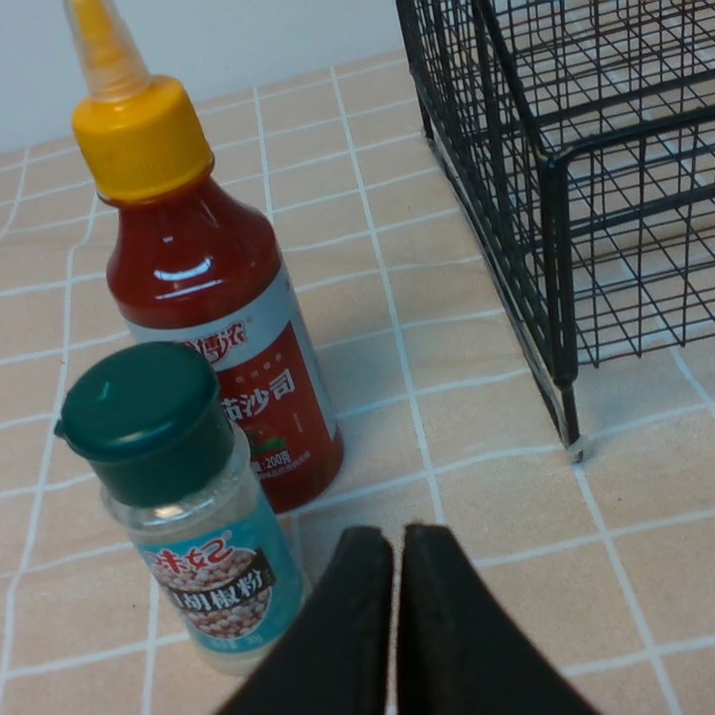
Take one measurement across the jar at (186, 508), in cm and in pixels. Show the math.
True size ≈ 3.3 cm
Edge pixels: (133, 544), (250, 466)
Apparent size = √((250 − 133)² + (544 − 466)²) = 141 px
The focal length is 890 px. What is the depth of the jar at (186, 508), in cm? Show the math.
Distance = focal length × true size ÷ apparent size = 890 × 3.3 ÷ 141 = 20.8 cm
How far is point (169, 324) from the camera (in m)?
0.243
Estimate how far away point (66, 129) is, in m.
0.540
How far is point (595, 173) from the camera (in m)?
0.398
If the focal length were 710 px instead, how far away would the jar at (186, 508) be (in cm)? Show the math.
Distance = focal length × true size ÷ apparent size = 710 × 3.3 ÷ 141 = 16.6 cm
